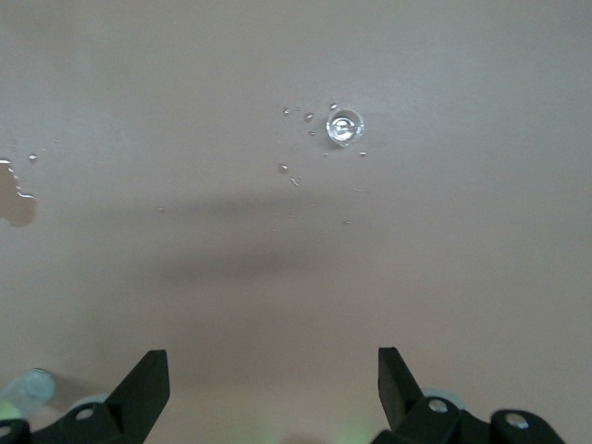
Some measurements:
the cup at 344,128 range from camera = 55.7 cm
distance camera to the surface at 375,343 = 63.2 cm
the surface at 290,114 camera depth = 55.8 cm
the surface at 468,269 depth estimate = 59.2 cm
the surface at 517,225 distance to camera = 57.1 cm
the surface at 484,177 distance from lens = 55.9 cm
